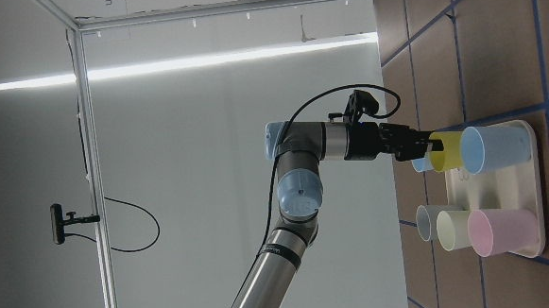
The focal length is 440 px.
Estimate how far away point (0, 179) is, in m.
2.394
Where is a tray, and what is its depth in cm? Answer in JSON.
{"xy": [512, 187], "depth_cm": 73.9}
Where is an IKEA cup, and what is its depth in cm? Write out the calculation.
Position in the image: (499, 231)
Edge pixels: (501, 210), (504, 251)
Size in the image = √((504 − 501)² + (251 − 210)²) = 41 px
Physical size ≈ 6.5 cm
Depth = focal length × physical size ÷ size in the image = 440 × 6.5 ÷ 41 = 69.8 cm
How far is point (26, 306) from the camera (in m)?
2.414
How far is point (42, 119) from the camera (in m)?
2.367
